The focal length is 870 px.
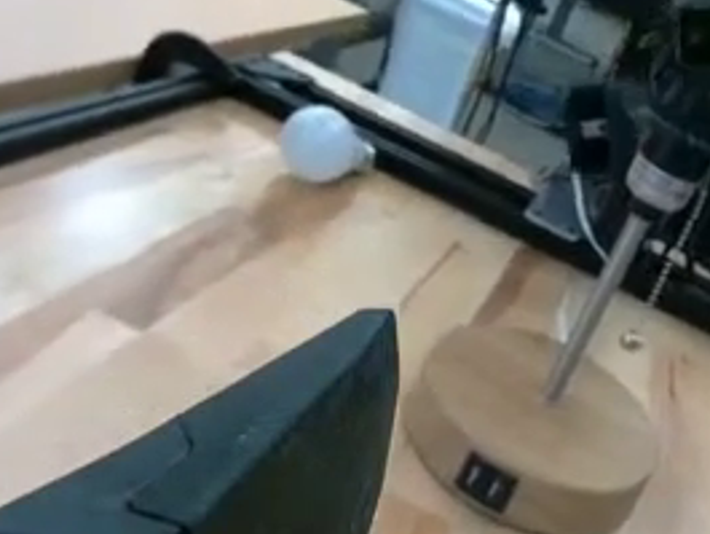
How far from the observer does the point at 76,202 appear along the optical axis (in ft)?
1.873

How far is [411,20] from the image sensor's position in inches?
98.81

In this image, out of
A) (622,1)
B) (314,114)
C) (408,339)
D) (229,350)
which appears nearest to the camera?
(229,350)

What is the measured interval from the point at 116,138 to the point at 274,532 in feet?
2.020

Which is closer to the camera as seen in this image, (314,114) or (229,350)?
(229,350)

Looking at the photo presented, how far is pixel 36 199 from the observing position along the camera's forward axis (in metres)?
0.561

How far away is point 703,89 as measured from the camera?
40.1 cm

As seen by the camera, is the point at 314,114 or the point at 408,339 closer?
the point at 408,339

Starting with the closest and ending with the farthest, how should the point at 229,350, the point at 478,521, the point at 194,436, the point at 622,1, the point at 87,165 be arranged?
the point at 194,436
the point at 478,521
the point at 229,350
the point at 87,165
the point at 622,1

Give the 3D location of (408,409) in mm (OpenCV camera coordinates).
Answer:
(31, 75, 477)

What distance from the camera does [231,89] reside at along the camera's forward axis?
2.585ft

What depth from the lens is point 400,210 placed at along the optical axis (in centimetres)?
71.1

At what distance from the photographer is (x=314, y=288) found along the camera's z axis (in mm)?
573

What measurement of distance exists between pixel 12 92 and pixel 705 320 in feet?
1.839

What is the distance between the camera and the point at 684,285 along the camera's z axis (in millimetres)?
712

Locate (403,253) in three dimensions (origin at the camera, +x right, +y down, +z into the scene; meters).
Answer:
(0.038, -0.010, 0.649)

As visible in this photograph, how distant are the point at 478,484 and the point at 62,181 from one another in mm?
325

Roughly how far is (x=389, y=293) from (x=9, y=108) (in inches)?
12.08

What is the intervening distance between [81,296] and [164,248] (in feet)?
0.244

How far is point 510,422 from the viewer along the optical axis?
0.454m

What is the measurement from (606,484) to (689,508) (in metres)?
0.096

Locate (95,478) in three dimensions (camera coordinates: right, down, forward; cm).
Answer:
(-1.8, 1.5, 7.2)

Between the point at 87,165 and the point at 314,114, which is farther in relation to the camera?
the point at 314,114
